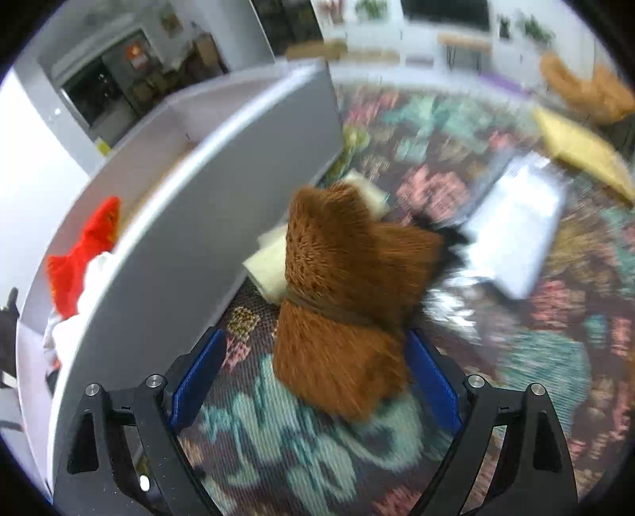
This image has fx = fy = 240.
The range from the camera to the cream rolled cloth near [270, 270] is 15.3 centimeters.
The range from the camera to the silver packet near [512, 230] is 13.8 centimeters.
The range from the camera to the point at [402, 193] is 19.0 centimeters.
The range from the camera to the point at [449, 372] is 7.3 centimeters.
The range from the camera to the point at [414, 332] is 10.3 centimeters.
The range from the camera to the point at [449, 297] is 14.0 centimeters.
